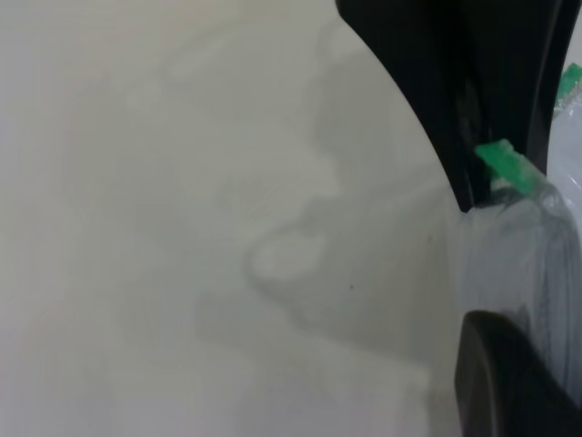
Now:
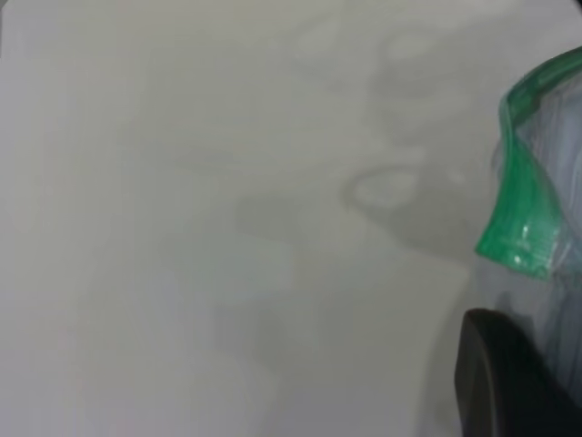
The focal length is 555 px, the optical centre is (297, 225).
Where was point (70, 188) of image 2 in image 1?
[12, 246]
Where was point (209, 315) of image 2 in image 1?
[173, 371]
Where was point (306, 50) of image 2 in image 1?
[246, 64]
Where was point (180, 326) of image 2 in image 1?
[144, 387]
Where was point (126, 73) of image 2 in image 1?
[59, 110]
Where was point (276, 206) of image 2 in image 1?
[233, 240]
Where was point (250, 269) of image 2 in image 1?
[212, 314]
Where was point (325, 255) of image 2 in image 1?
[289, 290]
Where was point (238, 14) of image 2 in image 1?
[171, 31]
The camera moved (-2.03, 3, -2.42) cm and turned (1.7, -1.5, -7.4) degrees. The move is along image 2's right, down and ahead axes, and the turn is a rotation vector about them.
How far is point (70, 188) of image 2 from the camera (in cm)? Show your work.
In image 1: (12, 246)
Lens distortion: small
Corrected for the turn = (12, 246) rotated by (-1.7, 1.5, 7.4) degrees = (29, 227)
Disparity in x = 29 − 70 = -41 px
Pixels from centre = 29 − 297 = -268 px
Depth = (focal length × move right − pixels from centre × move ahead) ÷ disparity = (555 × (-2.03) − (-268) × (-2.42)) ÷ (-41) = (-1126.65 − 648.56) ÷ (-41) = -1775.21 ÷ (-41) = 43.3 cm
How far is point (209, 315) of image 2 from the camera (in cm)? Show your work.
In image 1: (173, 371)
Lens distortion: small
Corrected for the turn = (173, 371) rotated by (-1.7, 1.5, 7.4) degrees = (168, 371)
Disparity in y = 371 − 315 = 56 px
Pixels from centre = 371 − 225 = 146 px
Depth = (focal length × move down − pixels from centre × move ahead) ÷ disparity = (555 × 3 − 146 × (-2.42)) ÷ 56 = (1665 − (-353.32)) ÷ 56 = 2018.32 ÷ 56 = 36.0 cm
